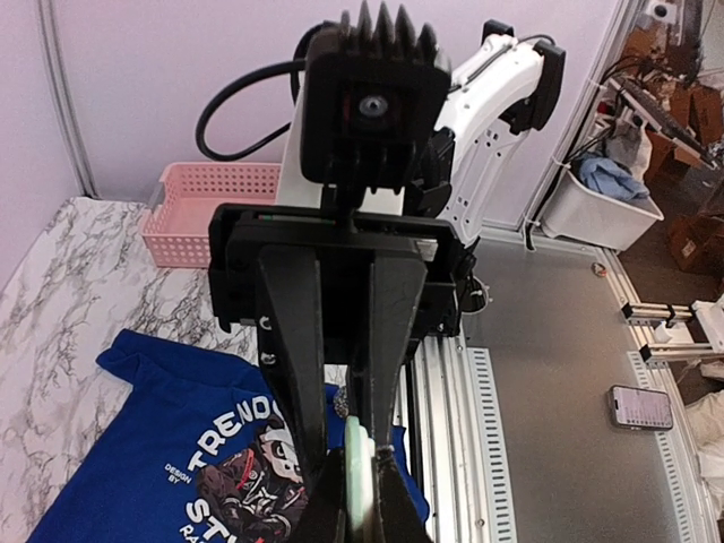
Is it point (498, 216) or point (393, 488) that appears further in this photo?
point (498, 216)

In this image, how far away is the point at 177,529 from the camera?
0.339 m

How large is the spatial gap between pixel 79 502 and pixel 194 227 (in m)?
0.502

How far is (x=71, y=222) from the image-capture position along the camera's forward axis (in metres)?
0.637

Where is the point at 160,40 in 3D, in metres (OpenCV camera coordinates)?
(-0.354, -0.401, 0.544)

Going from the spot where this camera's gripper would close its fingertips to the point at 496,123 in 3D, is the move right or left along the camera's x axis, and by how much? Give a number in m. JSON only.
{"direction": "right", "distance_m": 0.163}

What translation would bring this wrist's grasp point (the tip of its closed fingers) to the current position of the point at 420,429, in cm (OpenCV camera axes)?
(8.4, 17.3, 40.5)

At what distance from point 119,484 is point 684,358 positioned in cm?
106.4

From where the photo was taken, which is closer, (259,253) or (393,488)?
(393,488)

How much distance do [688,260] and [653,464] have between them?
254.3cm

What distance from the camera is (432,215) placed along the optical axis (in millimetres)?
267

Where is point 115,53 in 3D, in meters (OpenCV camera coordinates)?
(-0.455, -0.397, 0.549)

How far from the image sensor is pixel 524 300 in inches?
27.21

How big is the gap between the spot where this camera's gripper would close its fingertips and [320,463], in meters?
0.011

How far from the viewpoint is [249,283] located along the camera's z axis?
14.2 cm

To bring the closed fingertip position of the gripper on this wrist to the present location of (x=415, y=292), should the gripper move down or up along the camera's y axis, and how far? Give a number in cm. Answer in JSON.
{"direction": "up", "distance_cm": 4.4}

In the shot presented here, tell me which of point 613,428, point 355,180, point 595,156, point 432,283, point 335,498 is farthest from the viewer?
point 595,156

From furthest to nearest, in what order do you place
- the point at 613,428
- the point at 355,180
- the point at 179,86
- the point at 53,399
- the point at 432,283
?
1. the point at 179,86
2. the point at 613,428
3. the point at 53,399
4. the point at 432,283
5. the point at 355,180

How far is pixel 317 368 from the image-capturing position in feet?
0.352

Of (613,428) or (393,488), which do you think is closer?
(393,488)

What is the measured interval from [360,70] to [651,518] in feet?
2.384

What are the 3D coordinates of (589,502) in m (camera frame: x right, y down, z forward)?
(0.344, 0.353, 0.428)

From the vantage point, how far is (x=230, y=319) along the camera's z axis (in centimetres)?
15.8

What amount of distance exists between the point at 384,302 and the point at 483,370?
1.692ft

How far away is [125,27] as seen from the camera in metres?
0.516

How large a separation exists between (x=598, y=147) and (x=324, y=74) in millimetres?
836

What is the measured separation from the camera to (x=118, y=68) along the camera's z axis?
0.571 meters
